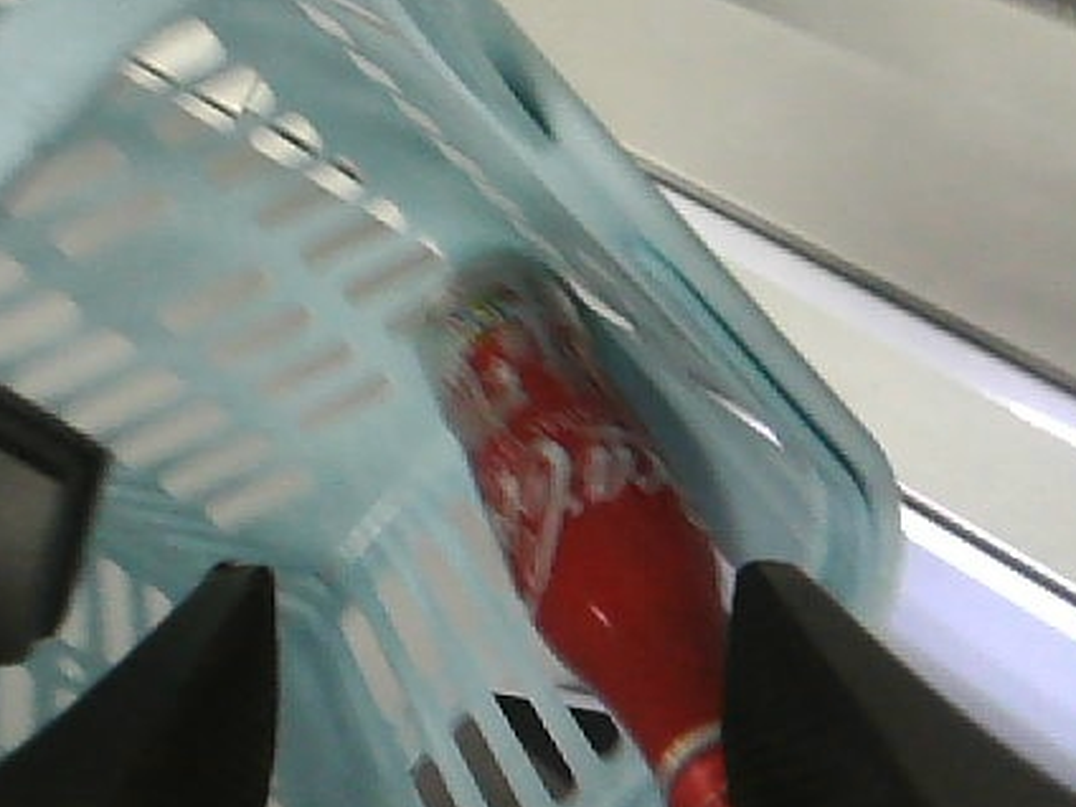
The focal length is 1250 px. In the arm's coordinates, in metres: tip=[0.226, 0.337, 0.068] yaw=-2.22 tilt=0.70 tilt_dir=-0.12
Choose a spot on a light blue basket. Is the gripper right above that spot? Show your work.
Light blue basket: at (100, 72)
Spot straight below the gripper: (748, 644)
Error right in the image ≈ -0.027 m
Error up in the image ≈ 0.050 m
Image right, in the arm's axes = (cos(yaw), sin(yaw)) = (cos(-2.22), sin(-2.22)) = (-0.605, -0.797)
Image up, in the arm's axes = (-sin(yaw), cos(yaw)) = (0.797, -0.605)
Move = error right × image right + error up × image up = -0.027 × (-0.605, -0.797) + 0.050 × (0.797, -0.605) = (0.056, -0.009) m
New position = tip + move = (0.226, 0.337) + (0.056, -0.009) = (0.282, 0.328) m
Length of the move = √(0.056² + (-0.009)²) = 0.057 m
Lined up (within 0.02 m)? 0.057 ≥ 0.02, so no
